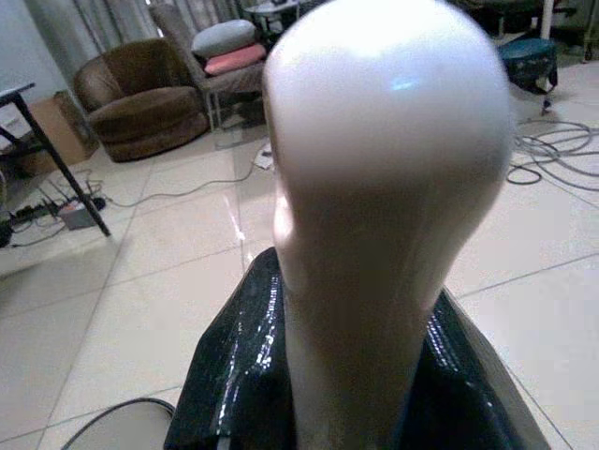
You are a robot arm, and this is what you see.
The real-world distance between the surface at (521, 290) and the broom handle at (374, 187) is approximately 98.8 cm.
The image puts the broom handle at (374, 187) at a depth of 4.9 cm.
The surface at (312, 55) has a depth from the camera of 5.2 cm.
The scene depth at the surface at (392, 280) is 5.7 cm.
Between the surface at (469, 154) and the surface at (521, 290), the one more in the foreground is the surface at (469, 154).
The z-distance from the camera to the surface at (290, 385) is 6.1 cm.
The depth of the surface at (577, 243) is 95.4 cm.
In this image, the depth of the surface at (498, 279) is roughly 92.3 cm.
